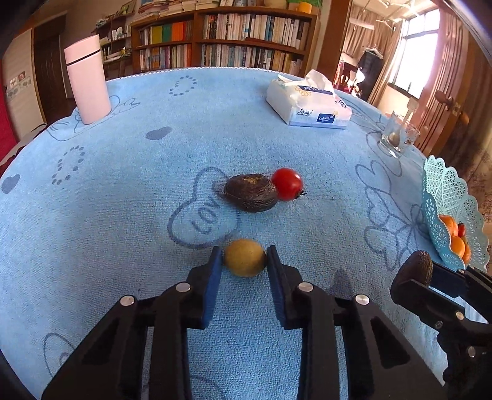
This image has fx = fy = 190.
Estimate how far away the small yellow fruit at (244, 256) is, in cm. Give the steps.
Actual size ≈ 2.5 cm
Opposite edges: (244, 238), (244, 277)
Apparent size = 277 − 238 = 39 px
Depth = focal length × actual size ÷ apparent size = 190 × 2.5 ÷ 39 = 12.2 cm
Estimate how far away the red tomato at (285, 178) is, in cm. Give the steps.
Actual size ≈ 2.9 cm
Opposite edges: (281, 168), (294, 198)
Apparent size = √((294 − 281)² + (198 − 168)²) = 33 px
Depth = focal length × actual size ÷ apparent size = 190 × 2.9 ÷ 33 = 16.7 cm
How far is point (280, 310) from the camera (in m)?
0.072
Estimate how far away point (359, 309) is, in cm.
5.8
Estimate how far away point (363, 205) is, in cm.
17.6
